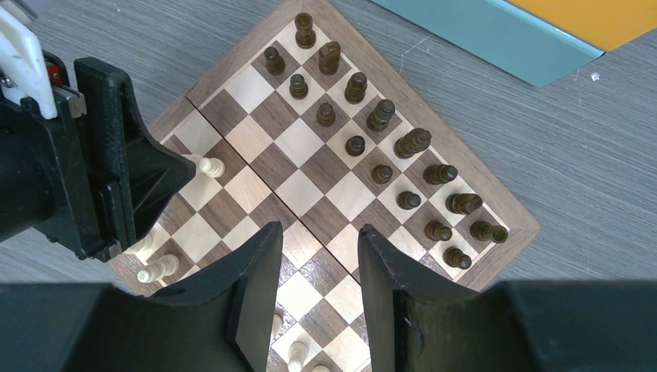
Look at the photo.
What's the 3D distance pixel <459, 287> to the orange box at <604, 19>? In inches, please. Roughly 8.9 inches
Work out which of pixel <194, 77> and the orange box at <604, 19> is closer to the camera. The orange box at <604, 19>
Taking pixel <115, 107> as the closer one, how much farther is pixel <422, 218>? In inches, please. Roughly 5.2 inches
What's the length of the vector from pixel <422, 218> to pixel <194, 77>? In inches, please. Roughly 9.4 inches
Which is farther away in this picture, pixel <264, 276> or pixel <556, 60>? Pixel <556, 60>
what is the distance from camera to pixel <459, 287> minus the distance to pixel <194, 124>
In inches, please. Roughly -8.0 inches
